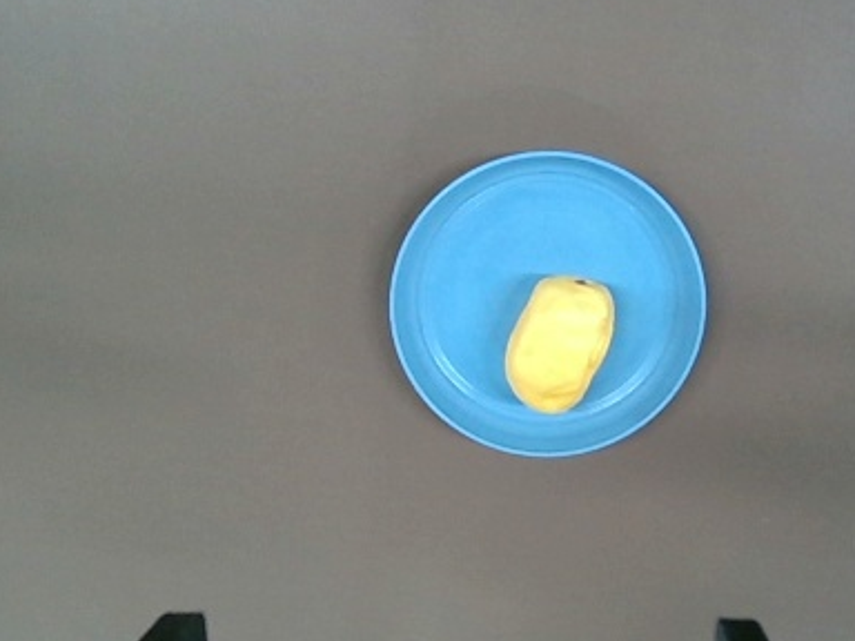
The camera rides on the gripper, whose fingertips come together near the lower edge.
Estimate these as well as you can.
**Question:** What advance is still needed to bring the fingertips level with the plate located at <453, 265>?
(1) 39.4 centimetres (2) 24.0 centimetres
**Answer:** 1

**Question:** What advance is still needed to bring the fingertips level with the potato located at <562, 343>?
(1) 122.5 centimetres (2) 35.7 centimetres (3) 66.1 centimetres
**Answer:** 2

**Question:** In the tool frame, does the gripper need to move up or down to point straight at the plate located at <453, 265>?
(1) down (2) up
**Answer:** 2

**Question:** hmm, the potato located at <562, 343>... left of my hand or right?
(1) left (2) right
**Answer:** 2

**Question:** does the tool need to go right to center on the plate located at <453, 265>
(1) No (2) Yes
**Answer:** 1

